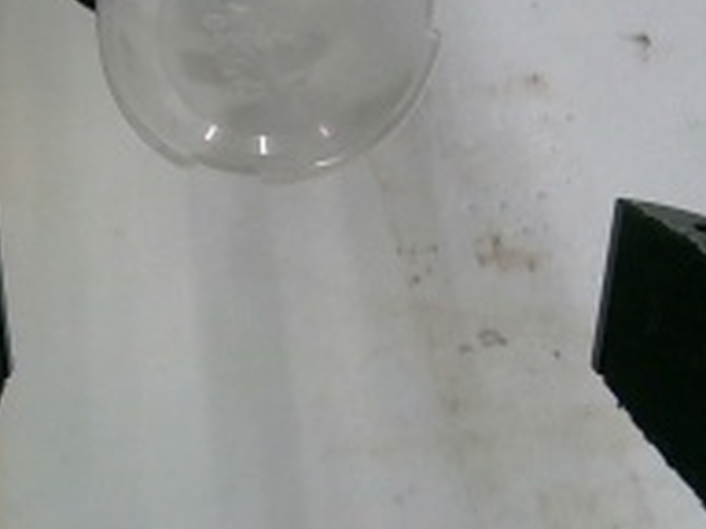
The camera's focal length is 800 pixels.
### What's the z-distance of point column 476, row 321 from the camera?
The camera is 0.276m from point column 476, row 321.

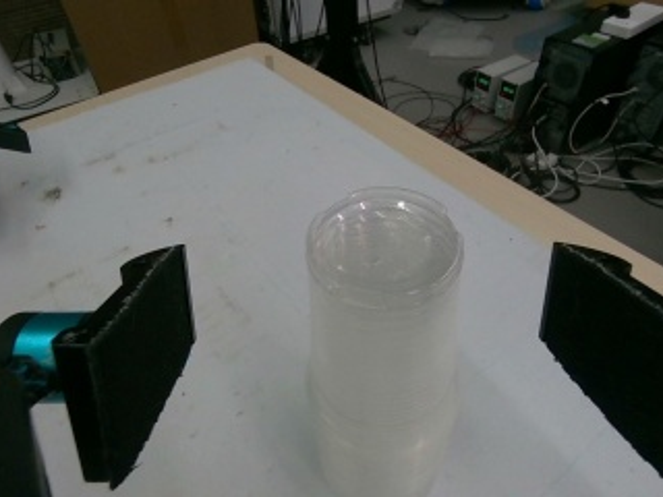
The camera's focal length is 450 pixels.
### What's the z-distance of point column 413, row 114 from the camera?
The camera is 1.842m from point column 413, row 114.

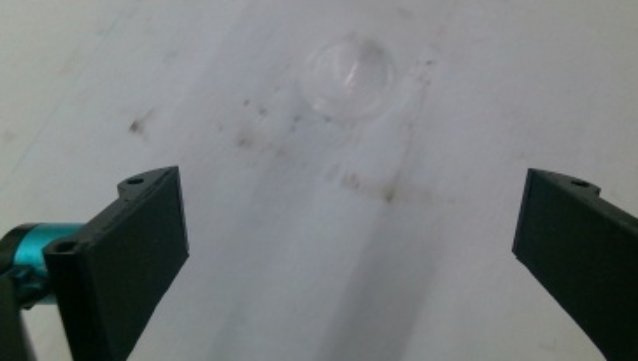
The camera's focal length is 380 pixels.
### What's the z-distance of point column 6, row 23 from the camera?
The camera is 0.188m from point column 6, row 23.

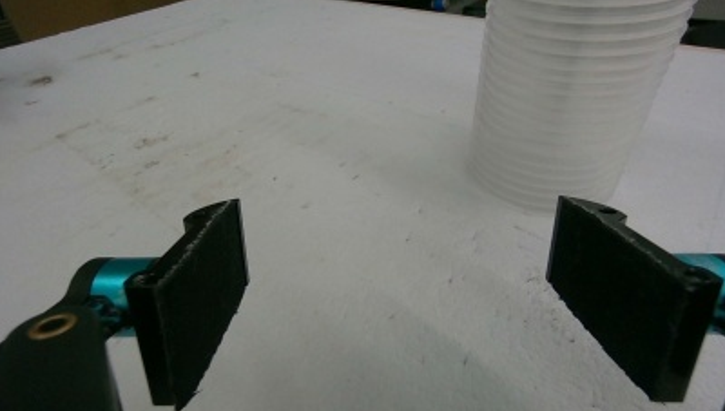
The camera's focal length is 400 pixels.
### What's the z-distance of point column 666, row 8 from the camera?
The camera is 0.129m from point column 666, row 8.

